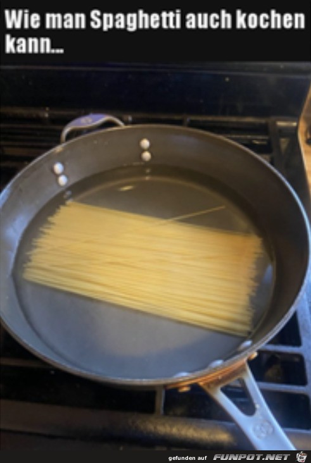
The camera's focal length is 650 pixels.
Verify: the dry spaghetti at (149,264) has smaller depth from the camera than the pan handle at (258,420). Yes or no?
no
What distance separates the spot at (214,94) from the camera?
The camera is 83.7 centimeters from the spot at (214,94).
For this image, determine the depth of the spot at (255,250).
Estimated at 75.3 centimeters.
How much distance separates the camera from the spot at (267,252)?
Looks like 74.9 centimeters.
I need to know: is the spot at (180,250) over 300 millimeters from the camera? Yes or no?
yes
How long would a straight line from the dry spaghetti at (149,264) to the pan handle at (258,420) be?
Best guess: 23.6 centimeters.
